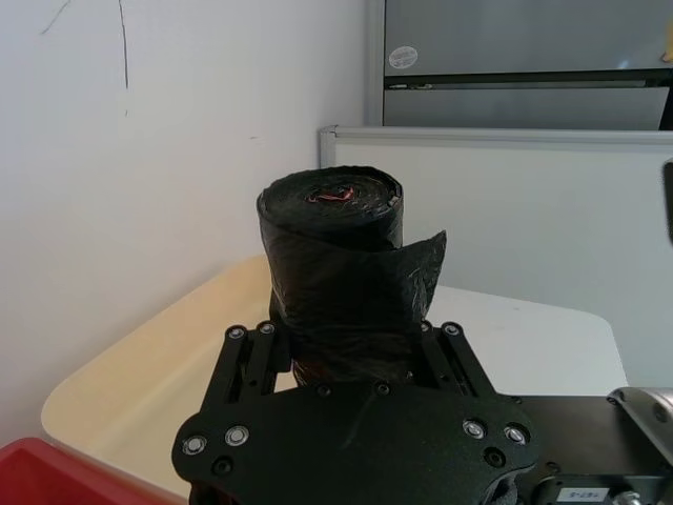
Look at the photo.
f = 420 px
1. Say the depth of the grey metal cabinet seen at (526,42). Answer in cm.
95.9
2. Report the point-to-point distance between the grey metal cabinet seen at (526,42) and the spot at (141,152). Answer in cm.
91.4
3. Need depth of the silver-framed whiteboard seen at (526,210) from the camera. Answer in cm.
78.5
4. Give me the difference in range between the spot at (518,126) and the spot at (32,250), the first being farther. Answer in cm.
66.2
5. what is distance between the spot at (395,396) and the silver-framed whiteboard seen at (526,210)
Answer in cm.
76.7
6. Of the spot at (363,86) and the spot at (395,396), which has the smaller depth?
spot at (395,396)
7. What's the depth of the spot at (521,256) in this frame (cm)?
82.1
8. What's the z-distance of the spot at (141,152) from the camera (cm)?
45.3
